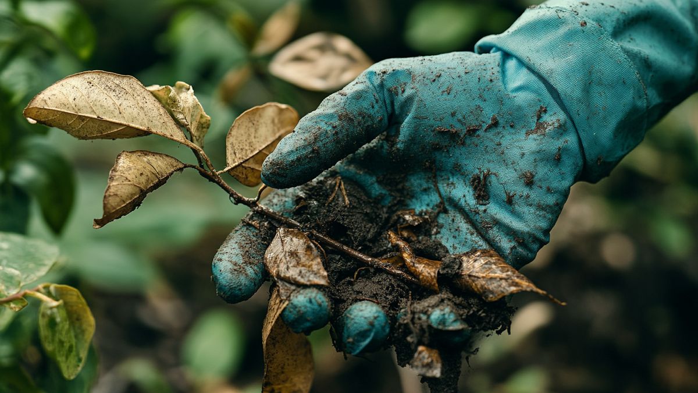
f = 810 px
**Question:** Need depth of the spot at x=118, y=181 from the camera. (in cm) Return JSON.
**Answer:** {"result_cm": 34.2}

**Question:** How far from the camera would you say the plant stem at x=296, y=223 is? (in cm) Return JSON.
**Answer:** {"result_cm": 40.0}

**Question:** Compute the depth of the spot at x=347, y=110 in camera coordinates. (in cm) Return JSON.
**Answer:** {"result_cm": 38.6}

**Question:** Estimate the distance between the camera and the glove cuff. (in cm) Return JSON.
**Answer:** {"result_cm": 42.0}

